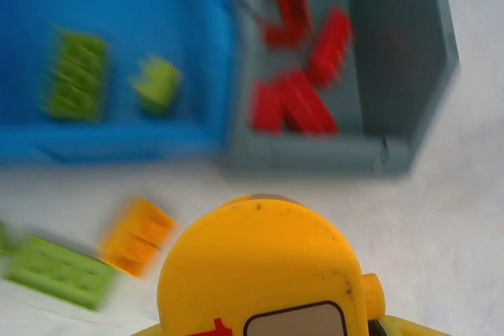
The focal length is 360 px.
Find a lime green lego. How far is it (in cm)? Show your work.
Location: (157, 85)
Edge pixels: (144, 110), (165, 61)
Size in pixels = √((165 − 144)² + (110 − 61)²) = 53 px
True size ≈ 4.0 cm
Distance from the camera = focal length × true size / size in pixels = 360 × 4.0 / 53 = 27.2 cm
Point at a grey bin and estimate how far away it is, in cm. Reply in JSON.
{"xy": [402, 62], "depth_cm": 28.6}
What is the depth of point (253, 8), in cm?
20.1
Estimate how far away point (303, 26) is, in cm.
31.9
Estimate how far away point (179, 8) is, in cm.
31.0
